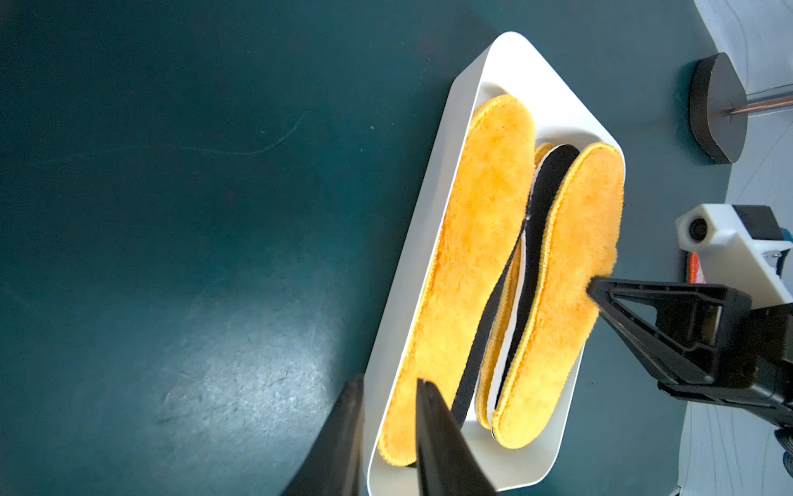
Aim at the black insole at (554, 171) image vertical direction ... up
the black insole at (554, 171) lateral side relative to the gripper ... right
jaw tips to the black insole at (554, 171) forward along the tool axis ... 144mm
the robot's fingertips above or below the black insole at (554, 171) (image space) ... below
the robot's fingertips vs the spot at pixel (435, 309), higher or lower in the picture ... lower
